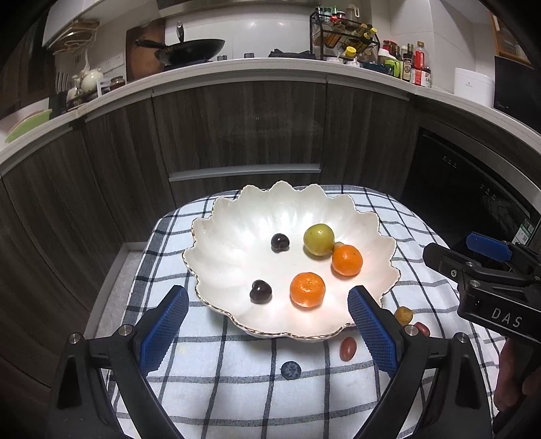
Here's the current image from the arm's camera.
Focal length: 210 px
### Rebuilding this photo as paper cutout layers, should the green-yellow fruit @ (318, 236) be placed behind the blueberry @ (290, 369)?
yes

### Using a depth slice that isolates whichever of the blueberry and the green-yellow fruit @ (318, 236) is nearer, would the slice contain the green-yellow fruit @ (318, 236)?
no

